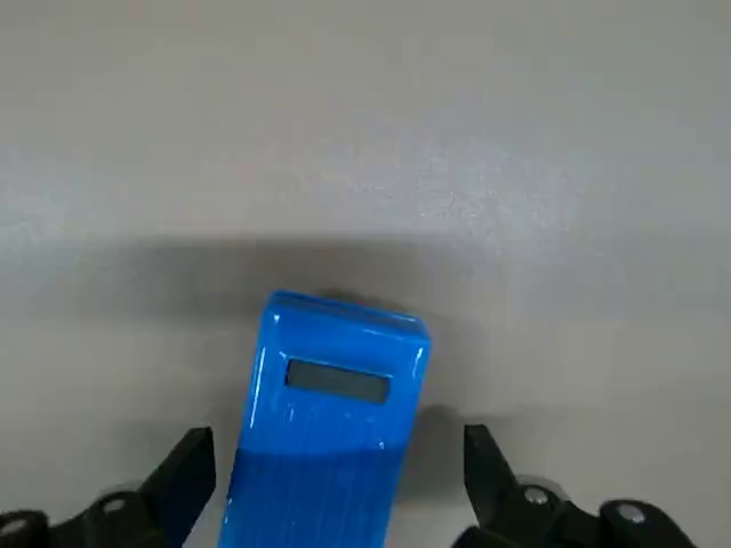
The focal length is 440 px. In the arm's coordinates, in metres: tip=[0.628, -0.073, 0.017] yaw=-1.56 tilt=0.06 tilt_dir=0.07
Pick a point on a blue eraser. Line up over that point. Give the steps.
Blue eraser: at (338, 370)
Going straight down, the gripper lands at: (342, 430)
Gap right in the image ≈ 0.000 m
Gap up in the image ≈ 0.028 m
Image right, in the arm's axes = (cos(yaw), sin(yaw)) = (cos(-1.56), sin(-1.56)) = (0.011, -1.000)
Image up, in the arm's axes = (-sin(yaw), cos(yaw)) = (1.000, 0.011)
Move = gap right × image right + gap up × image up = 0.000 × (0.011, -1.000) + 0.028 × (1.000, 0.011) = (0.028, 0.000) m
Target = tip + move = (0.628, -0.073) + (0.028, 0.000) = (0.656, -0.073) m
Length of the move = √(0.028² + 0.000²) = 0.028 m
Lined up before moving (within 0.02 m)? 0.028 ≥ 0.02, so no
